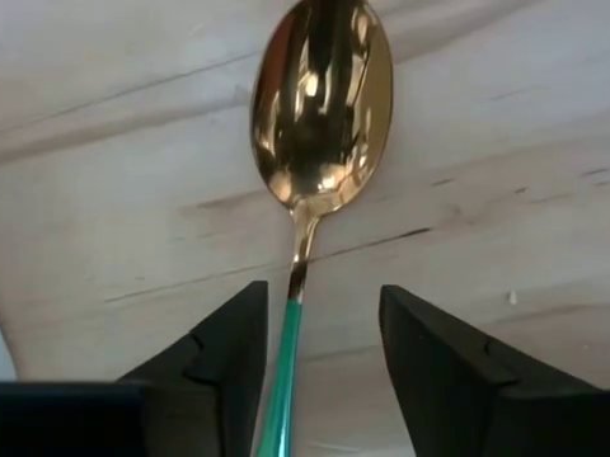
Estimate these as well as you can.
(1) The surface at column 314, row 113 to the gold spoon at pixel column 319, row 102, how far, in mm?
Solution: 3 mm
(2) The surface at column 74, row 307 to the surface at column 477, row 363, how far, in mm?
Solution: 117 mm
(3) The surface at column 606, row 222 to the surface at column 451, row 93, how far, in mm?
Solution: 55 mm
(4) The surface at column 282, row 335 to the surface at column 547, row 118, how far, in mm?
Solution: 92 mm
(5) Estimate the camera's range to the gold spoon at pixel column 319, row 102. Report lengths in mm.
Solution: 99 mm
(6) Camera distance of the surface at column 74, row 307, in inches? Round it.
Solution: 5 in
